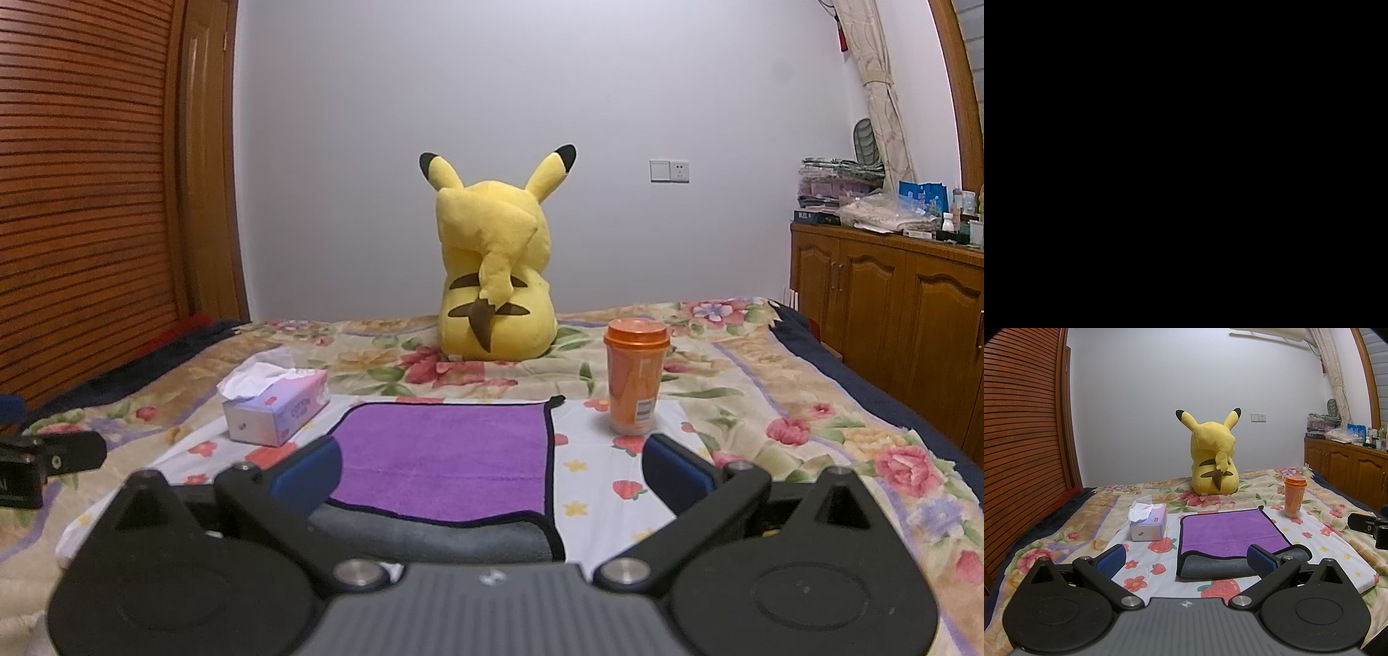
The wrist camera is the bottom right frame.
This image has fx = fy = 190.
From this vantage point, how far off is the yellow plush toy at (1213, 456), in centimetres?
~86.4 centimetres.
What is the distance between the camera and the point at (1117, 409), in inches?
~65.0 inches.
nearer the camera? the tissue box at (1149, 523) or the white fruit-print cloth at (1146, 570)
The white fruit-print cloth.
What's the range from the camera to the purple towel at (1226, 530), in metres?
~0.554 metres.
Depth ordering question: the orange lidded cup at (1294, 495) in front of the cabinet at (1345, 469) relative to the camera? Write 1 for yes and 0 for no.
1
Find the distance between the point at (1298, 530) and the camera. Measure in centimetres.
~50.8 centimetres.
